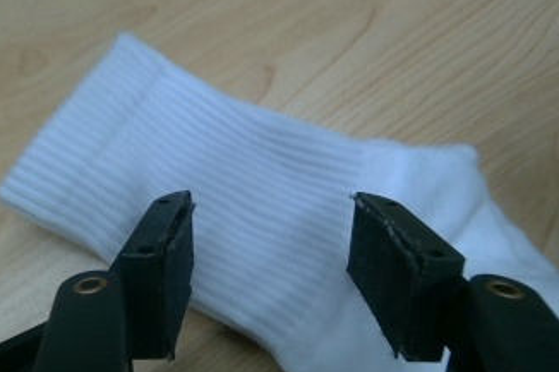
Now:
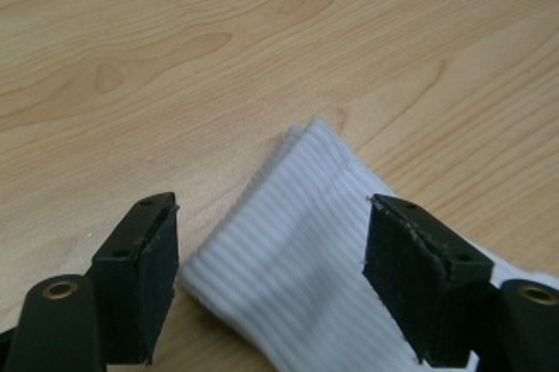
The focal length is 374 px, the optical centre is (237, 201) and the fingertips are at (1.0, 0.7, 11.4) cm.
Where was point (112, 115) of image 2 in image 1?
[37, 96]
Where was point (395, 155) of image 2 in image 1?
[324, 104]
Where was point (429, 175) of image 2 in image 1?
[361, 119]
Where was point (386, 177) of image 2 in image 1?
[318, 125]
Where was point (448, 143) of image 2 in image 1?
[379, 87]
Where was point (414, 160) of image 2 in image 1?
[344, 106]
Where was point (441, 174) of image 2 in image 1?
[373, 116]
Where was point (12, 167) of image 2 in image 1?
out of view
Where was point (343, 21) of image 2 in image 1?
out of view
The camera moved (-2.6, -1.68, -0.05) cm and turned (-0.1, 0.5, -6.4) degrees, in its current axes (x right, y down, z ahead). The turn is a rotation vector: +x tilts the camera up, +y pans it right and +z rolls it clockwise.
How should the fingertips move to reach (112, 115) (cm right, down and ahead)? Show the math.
Same point in image 1: (37, 96)
Lens distortion: small
Without the rotation = (37, 96) rotated by (0.1, -0.5, 6.4) degrees = (46, 73)
Shift in x = 46 − 112 = -66 px
Pixels from centre = 46 − 237 = -191 px
Depth = (focal length × move right − pixels from centre × move ahead) / shift = (374 × (-2.6) − (-191) × (-0.05)) / (-66) = (-972.4 − 9.55) / (-66) = -981.95 / (-66) = 14.9 cm
Right of the camera = (x − centre x) × depth / focal length = (112 − 237) × 14.9 / 374 = -5.0 cm
Down from the camera = (y − centre y) × depth / focal length = (115 − 201) × 14.9 / 374 = -3.4 cm
Offset = (right, down, depth) − fingertips = (-5.0, -3.4, 14.9) − (1.0, 0.7, 11.4) = (-6.0, -4.1, 3.5) cm
Between the fingers? no
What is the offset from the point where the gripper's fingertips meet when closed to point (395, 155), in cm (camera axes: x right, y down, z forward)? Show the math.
Same point in image 1: (324, 104)
Lens distortion: small
Without the rotation = (324, 104) rotated by (0.1, -0.5, 6.4) degrees = (331, 114)
Shift in x = 331 − 395 = -64 px
Pixels from centre = 331 − 237 = 94 px
Depth = (focal length × move right − pixels from centre × move ahead) / shift = (374 × (-2.6) − 94 × (-0.05)) / (-64) = (-972.4 − (-4.7)) / (-64) = -967.7 / (-64) = 15.1 cm
Right of the camera = (x − centre x) × depth / focal length = (395 − 237) × 15.1 / 374 = 6.4 cm
Down from the camera = (y − centre y) × depth / focal length = (155 − 201) × 15.1 / 374 = -1.9 cm
Offset = (right, down, depth) − fingertips = (6.4, -1.9, 15.1) − (1.0, 0.7, 11.4) = (5.4, -2.6, 3.7) cm
Between the fingers? no
